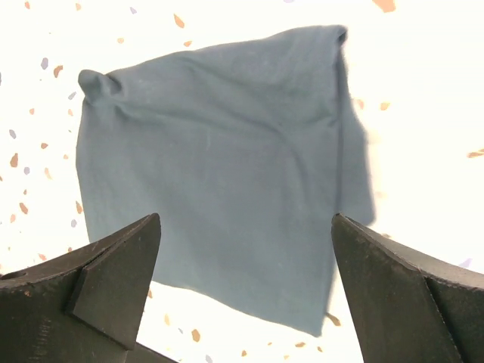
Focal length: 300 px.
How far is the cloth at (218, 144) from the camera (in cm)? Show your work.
Actual size ~ 25.4 cm
Edges: (202, 49), (248, 314)
Apparent size = sqrt((248 - 202)**2 + (314 - 49)**2) = 269 px
Distance = focal length * actual size / apparent size = 300 * 25.4 / 269 = 28.3 cm
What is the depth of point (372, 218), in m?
0.237
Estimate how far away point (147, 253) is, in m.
0.130
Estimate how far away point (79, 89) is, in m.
0.334
